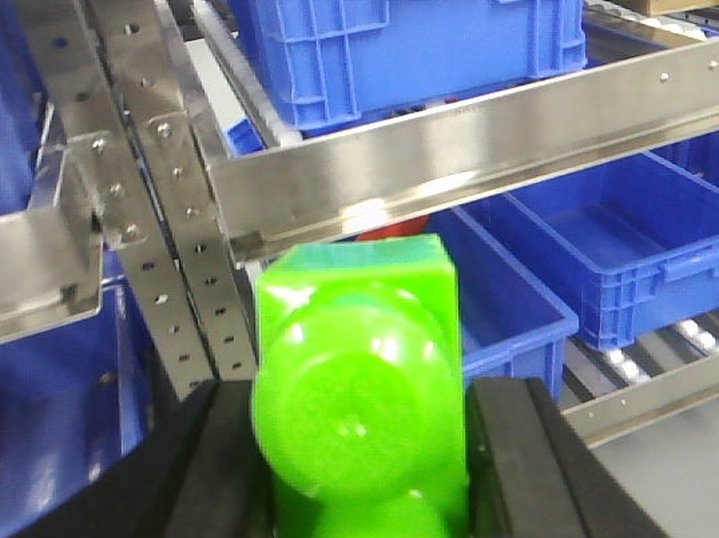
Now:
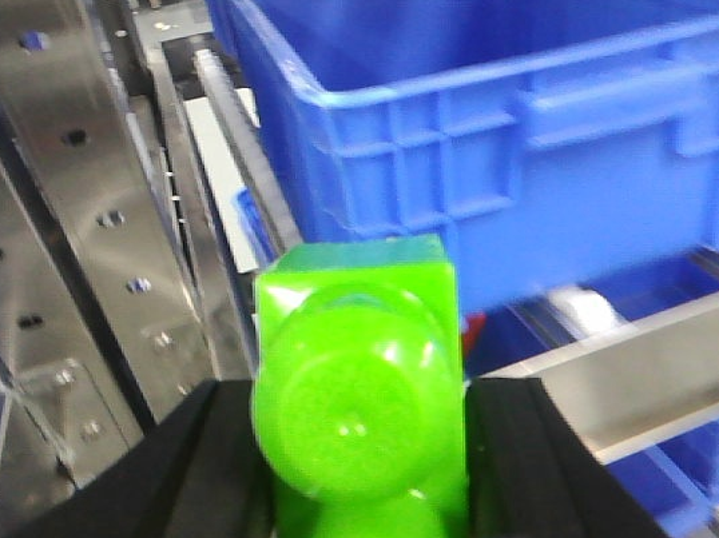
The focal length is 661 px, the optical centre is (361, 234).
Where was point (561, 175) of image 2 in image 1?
[421, 11]
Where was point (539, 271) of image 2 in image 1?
[411, 84]
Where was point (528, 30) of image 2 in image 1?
out of view
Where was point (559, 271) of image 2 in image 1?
[426, 85]
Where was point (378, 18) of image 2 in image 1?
out of view
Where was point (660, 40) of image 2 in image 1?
out of view
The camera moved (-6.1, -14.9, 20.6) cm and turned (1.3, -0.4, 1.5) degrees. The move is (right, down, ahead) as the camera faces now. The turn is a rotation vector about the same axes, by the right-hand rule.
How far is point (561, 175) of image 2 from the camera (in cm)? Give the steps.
Same point in image 1: (421, 11)
Lens distortion: small
Corrected for the turn = (421, 11) rotated by (-1.3, 0.4, -1.5) degrees = (420, 26)
Shift in y = 26 − 175 = -149 px
Pixels from centre = 26 − 234 = -208 px
Depth = (focal length × move down − pixels from centre × move ahead) ÷ shift = (661 × (-14.9) − (-208) × 20.6) ÷ (-149) = (-9848.9 − (-4284.8)) ÷ (-149) = -5564.1 ÷ (-149) = 37.3 cm
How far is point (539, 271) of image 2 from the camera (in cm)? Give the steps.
Same point in image 1: (411, 84)
Lens distortion: small
Corrected for the turn = (411, 84) rotated by (-1.3, 0.4, -1.5) degrees = (412, 98)
Shift in y = 98 − 271 = -173 px
Pixels from centre = 98 − 234 = -136 px
Depth = (focal length × move down − pixels from centre × move ahead) ÷ shift = (661 × (-14.9) − (-136) × 20.6) ÷ (-173) = (-9848.9 − (-2801.6)) ÷ (-173) = -7047.3 ÷ (-173) = 40.7 cm
